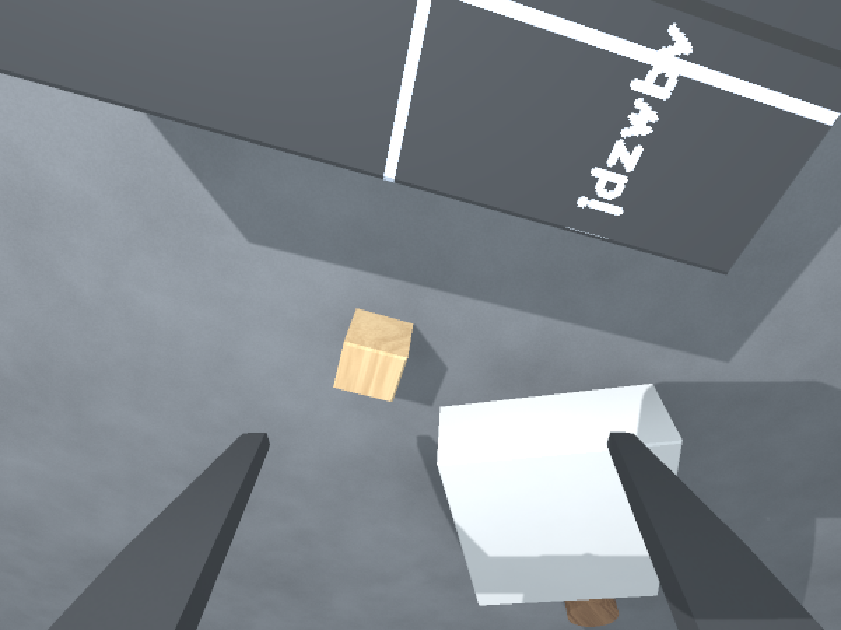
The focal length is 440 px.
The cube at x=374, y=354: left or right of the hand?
Left
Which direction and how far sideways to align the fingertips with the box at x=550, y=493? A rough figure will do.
Right by 5 centimetres
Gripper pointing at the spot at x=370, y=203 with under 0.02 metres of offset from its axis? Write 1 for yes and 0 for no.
0
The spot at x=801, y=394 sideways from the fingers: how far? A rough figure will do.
Right by 16 centimetres
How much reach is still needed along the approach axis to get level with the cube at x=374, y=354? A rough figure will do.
4 centimetres
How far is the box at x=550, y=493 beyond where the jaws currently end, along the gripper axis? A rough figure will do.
3 centimetres
